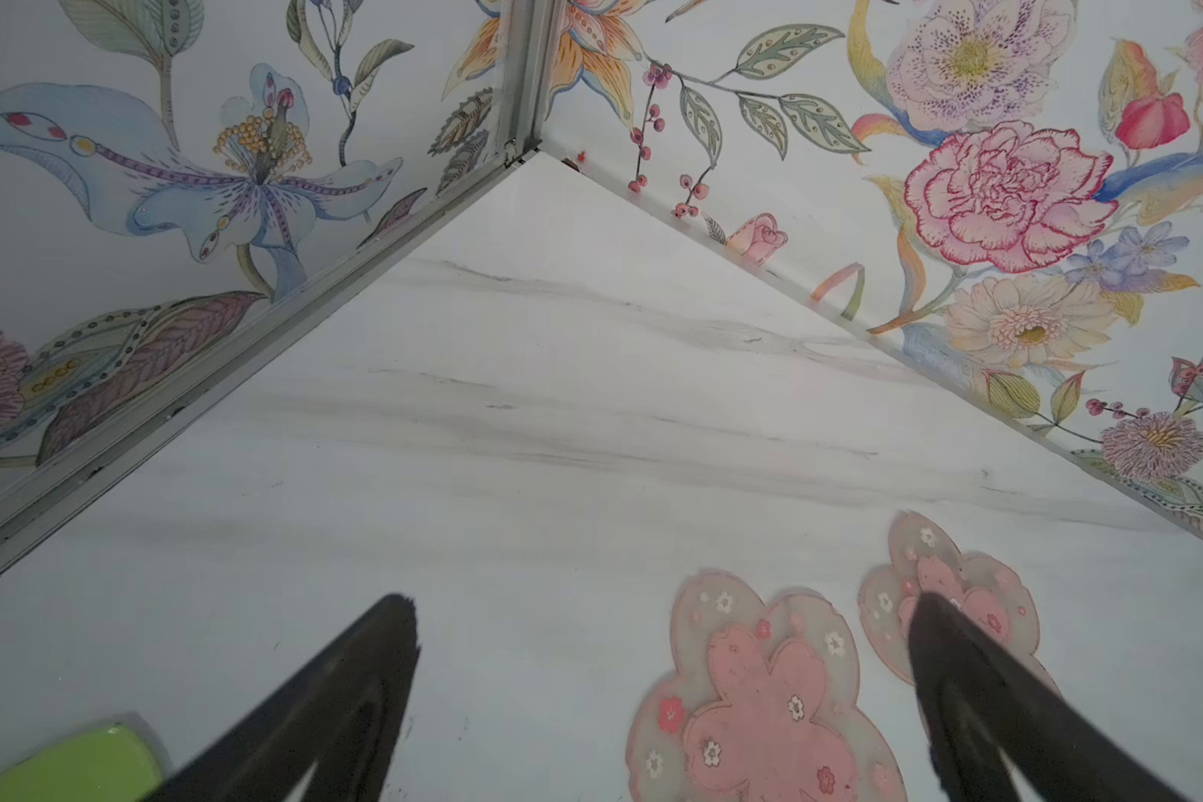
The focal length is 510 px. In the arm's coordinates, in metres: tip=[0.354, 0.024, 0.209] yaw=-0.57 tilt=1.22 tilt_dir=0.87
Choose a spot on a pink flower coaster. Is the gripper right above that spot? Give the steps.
Pink flower coaster: at (754, 724)
Going straight down, the gripper lands at: (514, 752)
Offset right in the picture ≈ 0.124 m
Offset up in the picture ≈ 0.013 m
Picture right, in the arm's axes = (cos(yaw), sin(yaw)) = (cos(-0.57), sin(-0.57)) = (0.842, -0.540)
Picture up, in the arm's axes = (-sin(yaw), cos(yaw)) = (0.540, 0.842)
Move = offset right × picture right + offset up × picture up = 0.124 × (0.842, -0.540) + 0.013 × (0.540, 0.842) = (0.111, -0.056) m
Target = tip + move = (0.354, 0.024) + (0.111, -0.056) = (0.465, -0.032) m
Length of the move = √(0.111² + (-0.056)²) = 0.124 m
Lined up (within 0.02 m)? 0.124 ≥ 0.02, so no
